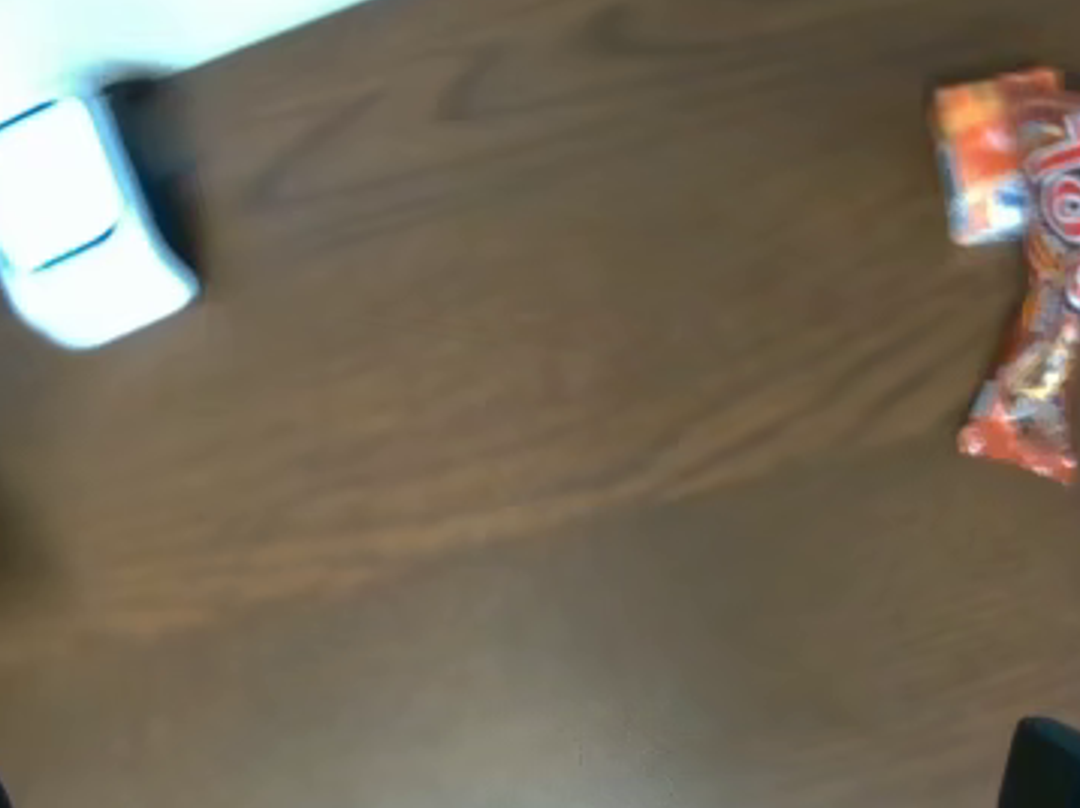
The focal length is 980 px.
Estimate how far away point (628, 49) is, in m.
0.56
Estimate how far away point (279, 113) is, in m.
0.61
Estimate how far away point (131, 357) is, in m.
0.61
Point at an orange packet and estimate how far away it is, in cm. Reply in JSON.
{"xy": [1072, 125], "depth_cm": 43.7}
